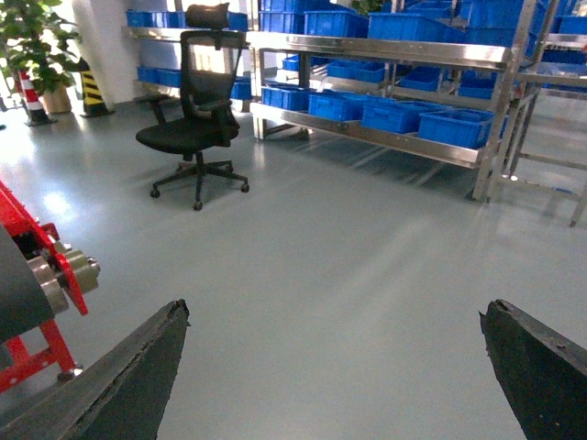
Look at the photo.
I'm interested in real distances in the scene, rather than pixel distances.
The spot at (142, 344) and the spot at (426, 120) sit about 242.8 cm from each other.
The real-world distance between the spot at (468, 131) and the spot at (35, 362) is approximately 226.6 cm.
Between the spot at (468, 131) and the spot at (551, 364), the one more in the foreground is the spot at (551, 364).
